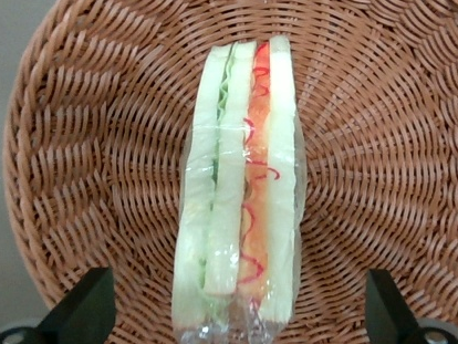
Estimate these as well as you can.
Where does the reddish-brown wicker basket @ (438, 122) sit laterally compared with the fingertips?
Right 11.4 centimetres
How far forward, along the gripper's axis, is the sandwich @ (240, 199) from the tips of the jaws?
1.9 centimetres
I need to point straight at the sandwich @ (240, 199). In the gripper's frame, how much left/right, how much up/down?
Left 0.2 centimetres / up 2.4 centimetres
